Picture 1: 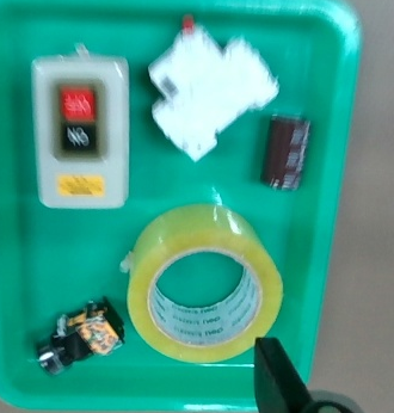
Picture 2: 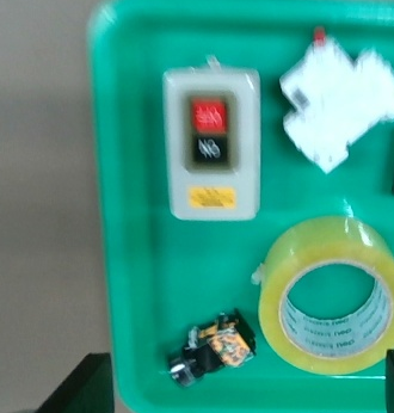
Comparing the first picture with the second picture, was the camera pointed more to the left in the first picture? no
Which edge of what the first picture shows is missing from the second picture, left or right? right
